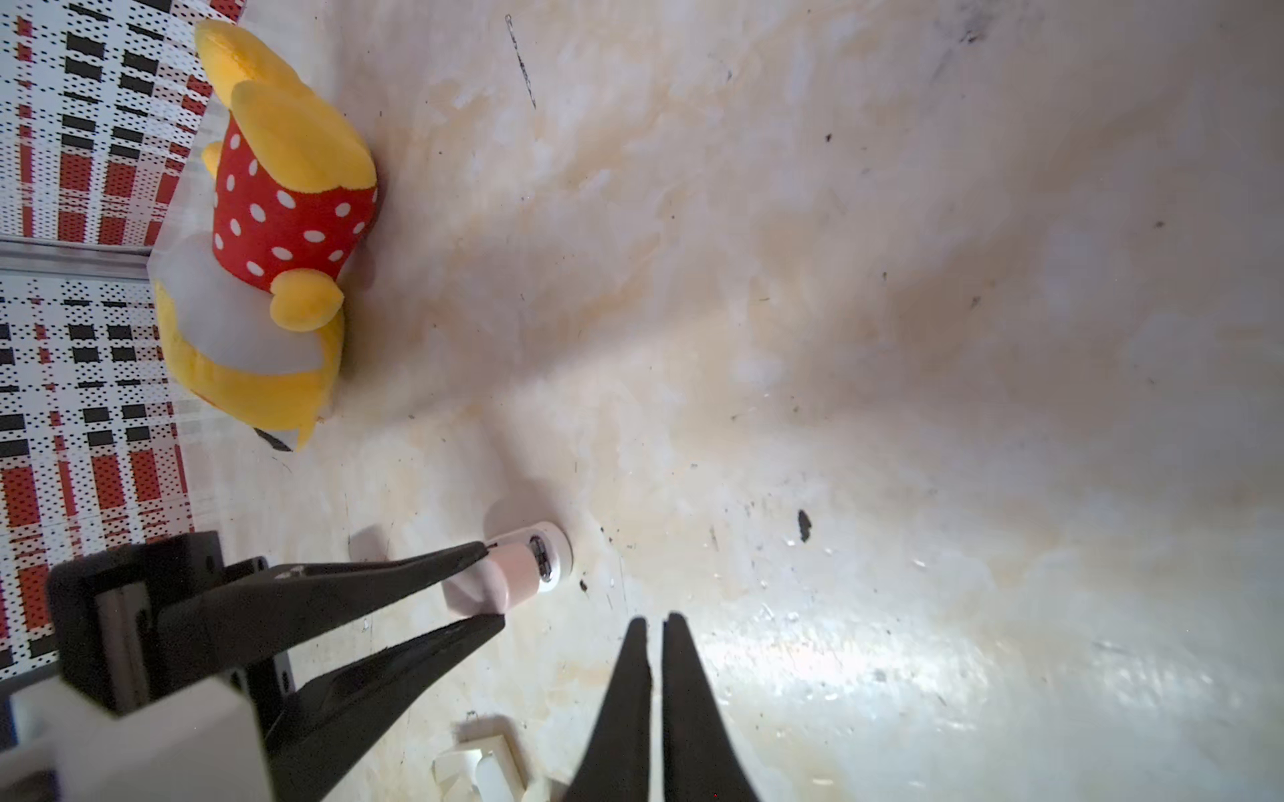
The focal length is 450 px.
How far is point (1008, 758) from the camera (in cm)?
11.5
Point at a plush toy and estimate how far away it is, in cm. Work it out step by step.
Pixel: (247, 291)
Edges: (230, 413), (294, 72)
Size in pixels = √((294 - 230)² + (413 - 72)²) = 347 px
Actual size ≈ 17.5 cm
Depth = focal length · actual size / size in pixels = 450 · 17.5 / 347 = 22.7 cm
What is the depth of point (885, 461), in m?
0.125
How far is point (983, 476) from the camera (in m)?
0.113
